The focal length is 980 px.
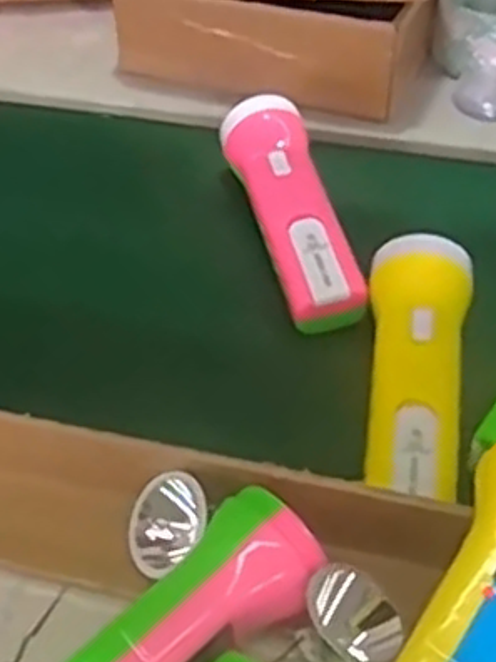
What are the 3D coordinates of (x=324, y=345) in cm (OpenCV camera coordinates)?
(4.2, 0.8, 54.1)

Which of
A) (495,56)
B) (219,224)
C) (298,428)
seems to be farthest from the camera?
(495,56)

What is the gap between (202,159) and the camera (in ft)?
2.109

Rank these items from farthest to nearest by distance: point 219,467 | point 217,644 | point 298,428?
point 298,428, point 219,467, point 217,644

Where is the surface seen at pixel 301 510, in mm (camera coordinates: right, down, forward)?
(22, 74, 413)

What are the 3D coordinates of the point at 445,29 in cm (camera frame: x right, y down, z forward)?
(13.7, -21.0, 68.6)

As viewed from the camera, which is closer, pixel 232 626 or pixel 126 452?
pixel 232 626

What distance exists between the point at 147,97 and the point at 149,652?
442 millimetres

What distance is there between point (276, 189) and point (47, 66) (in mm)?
259

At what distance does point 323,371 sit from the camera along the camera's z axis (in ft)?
1.769

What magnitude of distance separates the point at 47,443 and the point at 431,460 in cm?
17.4

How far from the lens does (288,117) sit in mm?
601

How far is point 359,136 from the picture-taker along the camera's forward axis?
0.654 meters

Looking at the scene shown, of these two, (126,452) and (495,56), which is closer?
(126,452)

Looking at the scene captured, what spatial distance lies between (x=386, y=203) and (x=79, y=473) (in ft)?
0.950

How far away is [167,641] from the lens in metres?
0.369

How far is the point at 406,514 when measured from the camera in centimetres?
40.8

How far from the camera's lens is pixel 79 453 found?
446mm

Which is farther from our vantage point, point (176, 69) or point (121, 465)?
point (176, 69)

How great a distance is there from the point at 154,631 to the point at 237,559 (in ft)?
0.138

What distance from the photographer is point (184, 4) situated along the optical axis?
65.8 cm

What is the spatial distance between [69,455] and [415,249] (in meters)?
0.205

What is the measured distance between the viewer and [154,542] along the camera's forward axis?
42.1cm
